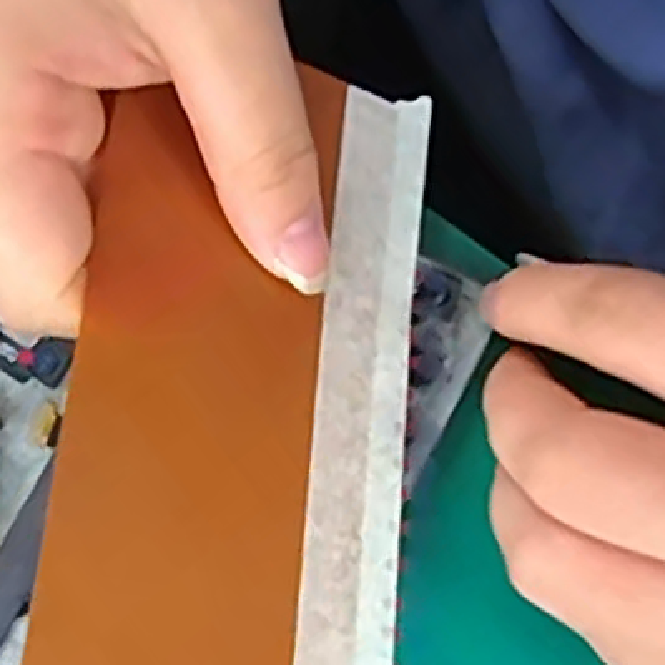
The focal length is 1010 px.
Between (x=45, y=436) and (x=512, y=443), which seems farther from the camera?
(x=45, y=436)

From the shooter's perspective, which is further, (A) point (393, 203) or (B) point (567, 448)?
(A) point (393, 203)

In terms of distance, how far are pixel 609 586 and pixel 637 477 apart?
20 mm

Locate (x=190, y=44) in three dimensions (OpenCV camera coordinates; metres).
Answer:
(-0.024, -0.048, 0.166)

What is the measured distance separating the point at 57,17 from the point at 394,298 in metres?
0.085

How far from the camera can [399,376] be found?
19.9 centimetres

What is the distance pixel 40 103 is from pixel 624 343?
0.102 metres

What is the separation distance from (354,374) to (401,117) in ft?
0.189

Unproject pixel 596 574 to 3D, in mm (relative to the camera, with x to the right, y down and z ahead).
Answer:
(42, 39, 168)

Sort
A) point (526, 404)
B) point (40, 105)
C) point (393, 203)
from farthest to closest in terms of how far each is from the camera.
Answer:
point (393, 203) → point (526, 404) → point (40, 105)

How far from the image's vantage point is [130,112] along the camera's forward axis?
0.578 feet

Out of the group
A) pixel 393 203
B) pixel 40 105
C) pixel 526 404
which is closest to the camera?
pixel 40 105

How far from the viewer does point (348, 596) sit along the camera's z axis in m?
0.182

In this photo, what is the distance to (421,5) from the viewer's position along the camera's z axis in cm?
35.4

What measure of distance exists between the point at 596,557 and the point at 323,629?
48mm

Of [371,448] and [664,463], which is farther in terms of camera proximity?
[371,448]

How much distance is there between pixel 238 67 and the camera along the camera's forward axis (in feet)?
0.549

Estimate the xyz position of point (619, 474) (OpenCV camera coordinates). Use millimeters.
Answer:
(44, 22, 161)

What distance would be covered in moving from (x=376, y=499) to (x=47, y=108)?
91mm

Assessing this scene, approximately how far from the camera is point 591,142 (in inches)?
11.33

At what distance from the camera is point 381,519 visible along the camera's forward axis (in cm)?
18.9

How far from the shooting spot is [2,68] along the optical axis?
156 mm

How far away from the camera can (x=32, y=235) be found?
160 millimetres
